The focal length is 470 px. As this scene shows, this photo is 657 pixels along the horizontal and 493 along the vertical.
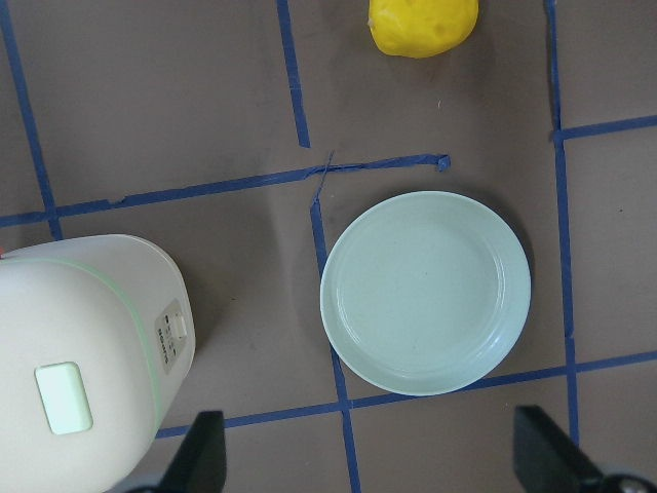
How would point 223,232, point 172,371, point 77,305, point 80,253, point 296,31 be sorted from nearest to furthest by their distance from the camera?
point 77,305 → point 80,253 → point 172,371 → point 296,31 → point 223,232

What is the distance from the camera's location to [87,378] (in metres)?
0.286

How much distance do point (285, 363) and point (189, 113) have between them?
0.848 feet

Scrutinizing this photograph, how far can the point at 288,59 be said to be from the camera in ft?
1.404

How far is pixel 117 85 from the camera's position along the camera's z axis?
0.427 m

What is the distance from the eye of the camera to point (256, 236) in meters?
0.456

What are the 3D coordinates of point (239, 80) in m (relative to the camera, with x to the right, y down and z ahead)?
(-0.086, -0.147, 0.430)

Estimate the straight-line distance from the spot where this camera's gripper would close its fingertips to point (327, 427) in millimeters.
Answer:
361

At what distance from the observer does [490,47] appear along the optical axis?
0.432 metres

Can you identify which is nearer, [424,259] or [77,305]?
[77,305]

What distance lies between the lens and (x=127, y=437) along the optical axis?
30.0cm

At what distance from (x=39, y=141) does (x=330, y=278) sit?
295 mm

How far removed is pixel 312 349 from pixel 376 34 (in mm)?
300

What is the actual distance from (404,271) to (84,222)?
309 mm

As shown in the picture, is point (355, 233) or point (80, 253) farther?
point (355, 233)

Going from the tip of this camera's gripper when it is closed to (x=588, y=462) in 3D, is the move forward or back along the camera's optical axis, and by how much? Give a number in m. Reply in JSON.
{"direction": "back", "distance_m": 0.045}

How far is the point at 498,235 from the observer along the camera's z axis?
449 mm

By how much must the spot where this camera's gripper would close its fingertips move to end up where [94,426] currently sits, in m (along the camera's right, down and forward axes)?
(-0.158, 0.053, 0.131)

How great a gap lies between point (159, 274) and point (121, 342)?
0.097m

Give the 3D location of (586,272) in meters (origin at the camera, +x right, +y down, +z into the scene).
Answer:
(0.253, 0.030, 0.475)

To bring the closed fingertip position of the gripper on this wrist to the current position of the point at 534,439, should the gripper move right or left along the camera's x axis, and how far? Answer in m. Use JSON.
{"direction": "right", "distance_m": 0.045}

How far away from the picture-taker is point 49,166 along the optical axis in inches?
17.22

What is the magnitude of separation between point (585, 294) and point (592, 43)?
0.789 feet

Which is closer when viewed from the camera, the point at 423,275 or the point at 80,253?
the point at 80,253

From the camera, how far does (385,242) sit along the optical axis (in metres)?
0.452

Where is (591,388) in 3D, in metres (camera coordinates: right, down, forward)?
(0.271, 0.153, 0.499)

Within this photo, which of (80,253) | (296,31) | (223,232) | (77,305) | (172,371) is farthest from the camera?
(223,232)
